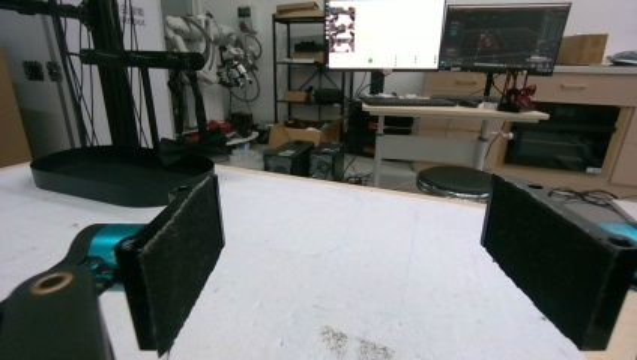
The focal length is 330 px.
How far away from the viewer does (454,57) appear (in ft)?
5.87

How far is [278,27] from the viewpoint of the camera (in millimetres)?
3489

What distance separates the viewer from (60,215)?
39.6 cm

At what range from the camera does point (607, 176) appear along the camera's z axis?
2285mm

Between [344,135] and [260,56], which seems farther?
[260,56]

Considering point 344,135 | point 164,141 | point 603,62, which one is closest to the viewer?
point 164,141

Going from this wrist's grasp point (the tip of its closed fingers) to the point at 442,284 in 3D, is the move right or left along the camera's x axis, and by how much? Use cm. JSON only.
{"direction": "right", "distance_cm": 10.0}

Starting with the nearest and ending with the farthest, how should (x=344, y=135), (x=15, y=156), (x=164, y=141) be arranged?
(x=164, y=141)
(x=15, y=156)
(x=344, y=135)

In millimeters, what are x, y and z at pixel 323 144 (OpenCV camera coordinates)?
(34, -227, 2147)

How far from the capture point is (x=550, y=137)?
7.730 feet

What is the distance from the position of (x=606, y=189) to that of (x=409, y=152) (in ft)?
5.05

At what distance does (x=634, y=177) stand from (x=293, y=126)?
103.45 inches

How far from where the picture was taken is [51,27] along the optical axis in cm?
176.7

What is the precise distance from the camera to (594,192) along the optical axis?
231.2 centimetres

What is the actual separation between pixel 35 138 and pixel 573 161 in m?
3.68

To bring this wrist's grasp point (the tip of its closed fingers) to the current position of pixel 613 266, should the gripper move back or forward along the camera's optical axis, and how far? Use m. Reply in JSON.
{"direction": "back", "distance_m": 0.053}

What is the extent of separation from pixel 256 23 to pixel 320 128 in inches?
58.64

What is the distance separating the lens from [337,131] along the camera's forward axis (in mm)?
3064

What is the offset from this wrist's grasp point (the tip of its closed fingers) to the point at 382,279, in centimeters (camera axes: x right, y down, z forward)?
(4.8, 8.3, 17.8)

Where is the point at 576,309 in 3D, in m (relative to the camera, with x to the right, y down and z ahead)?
(0.054, 0.027, 0.068)

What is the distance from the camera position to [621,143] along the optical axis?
2.21 meters

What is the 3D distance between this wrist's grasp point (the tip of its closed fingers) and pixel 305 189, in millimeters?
381

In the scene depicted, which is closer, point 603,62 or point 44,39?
point 44,39

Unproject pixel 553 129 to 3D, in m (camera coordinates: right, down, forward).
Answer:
(1.696, -0.359, 2.338)

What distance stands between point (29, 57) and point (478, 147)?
2.66m

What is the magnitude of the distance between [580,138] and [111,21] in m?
2.89

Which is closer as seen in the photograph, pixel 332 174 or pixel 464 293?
pixel 464 293
